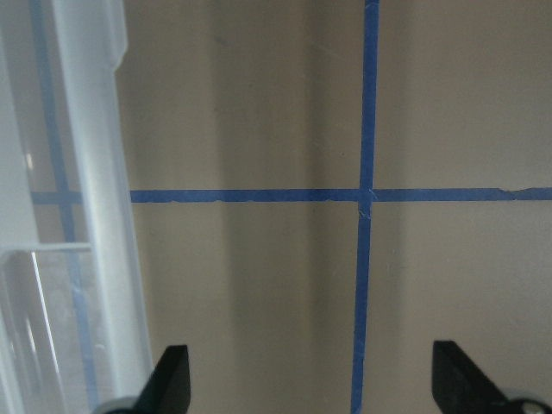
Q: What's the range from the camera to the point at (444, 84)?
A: 293 mm.
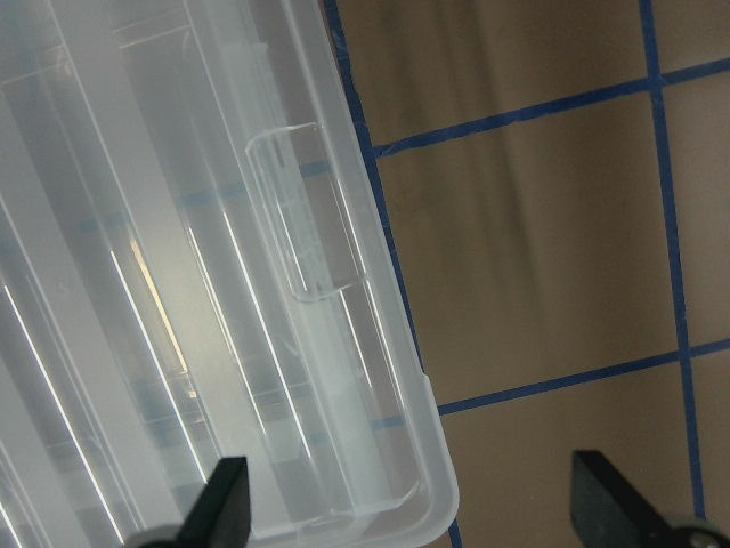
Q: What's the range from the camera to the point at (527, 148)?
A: 434 mm.
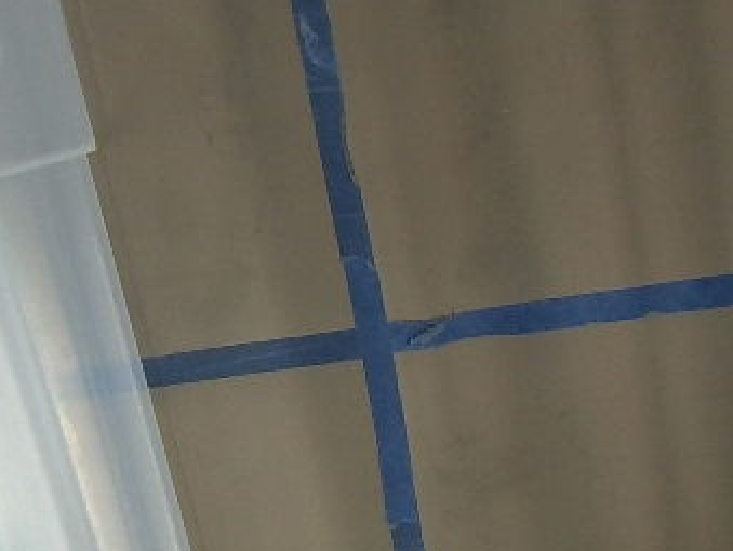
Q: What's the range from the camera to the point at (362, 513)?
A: 324 mm.
